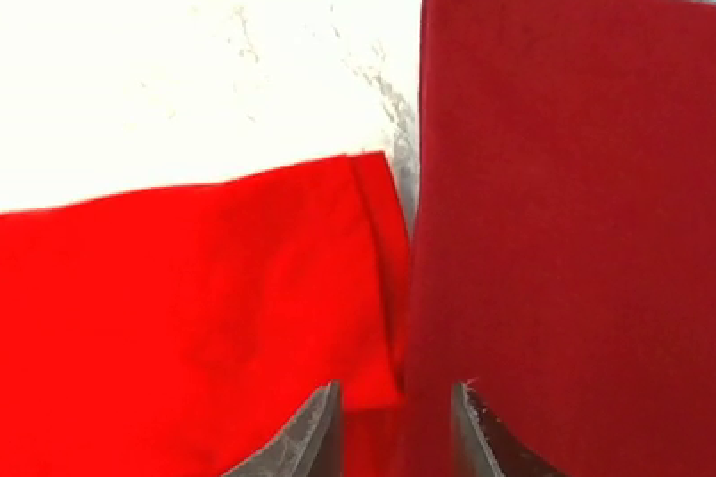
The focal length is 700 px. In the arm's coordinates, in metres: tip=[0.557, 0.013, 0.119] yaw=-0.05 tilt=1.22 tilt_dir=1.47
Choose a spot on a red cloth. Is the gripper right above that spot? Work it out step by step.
Red cloth: at (695, 264)
Where the gripper would land: (358, 466)
Offset right in the image ≈ 0.107 m
Offset up in the image ≈ 0.060 m
Image right, in the arm's axes = (cos(yaw), sin(yaw)) = (cos(-0.05), sin(-0.05)) = (0.999, -0.050)
Image up, in the arm's axes = (-sin(yaw), cos(yaw)) = (0.050, 0.999)
Move = offset right · image right + offset up · image up = 0.107 · (0.999, -0.050) + 0.060 · (0.050, 0.999) = (0.110, 0.055) m
Goal = tip + move = (0.557, 0.013) + (0.110, 0.055) = (0.667, 0.068) m
Length of the move = √(0.110² + 0.055²) = 0.123 m
Lined up (within 0.02 m)? 0.123 ≥ 0.02, so no
